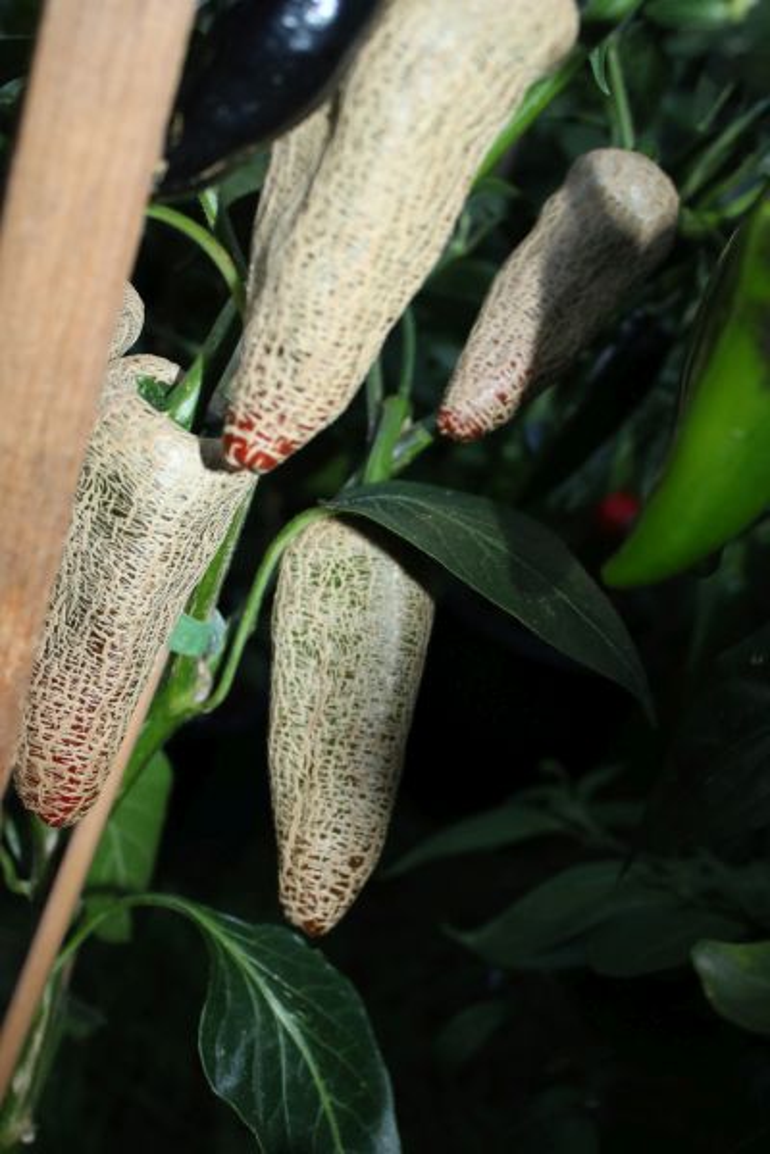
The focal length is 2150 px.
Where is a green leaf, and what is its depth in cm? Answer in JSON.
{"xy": [507, 570], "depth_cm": 44.6}
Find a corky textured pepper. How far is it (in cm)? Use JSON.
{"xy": [116, 587], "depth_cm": 38.9}
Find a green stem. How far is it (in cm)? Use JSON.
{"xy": [256, 604], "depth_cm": 46.1}
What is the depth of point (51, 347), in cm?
32.4
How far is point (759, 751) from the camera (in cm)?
50.5
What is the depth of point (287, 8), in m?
0.338
